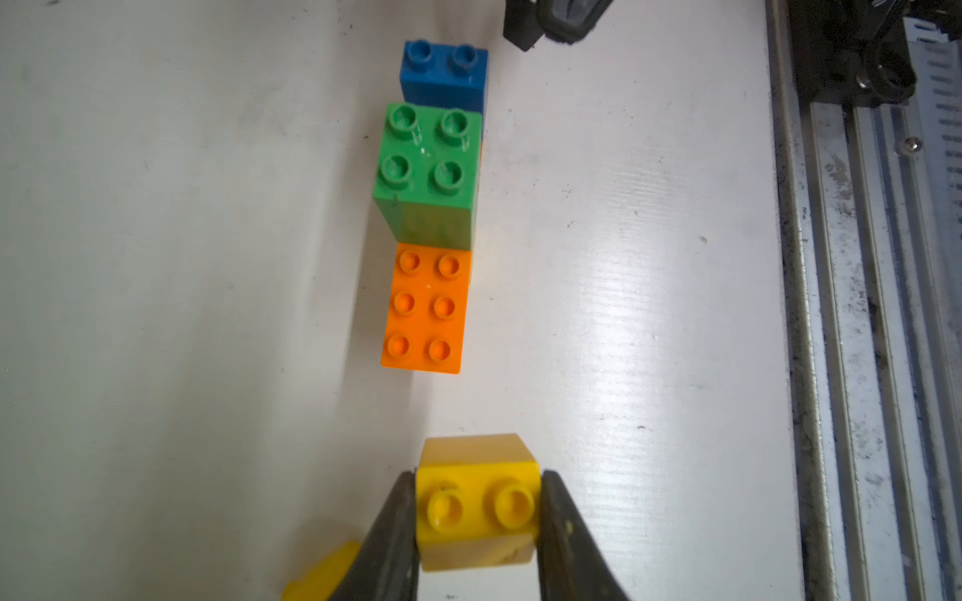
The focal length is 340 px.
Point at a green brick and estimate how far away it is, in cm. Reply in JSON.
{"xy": [429, 159], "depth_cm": 10.1}
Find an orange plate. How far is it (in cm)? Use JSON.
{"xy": [432, 272], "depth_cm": 13.3}
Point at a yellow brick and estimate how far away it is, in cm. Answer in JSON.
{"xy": [479, 474], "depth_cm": 8.6}
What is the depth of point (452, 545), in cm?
8.3
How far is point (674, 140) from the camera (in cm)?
21.8
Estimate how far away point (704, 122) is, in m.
0.221
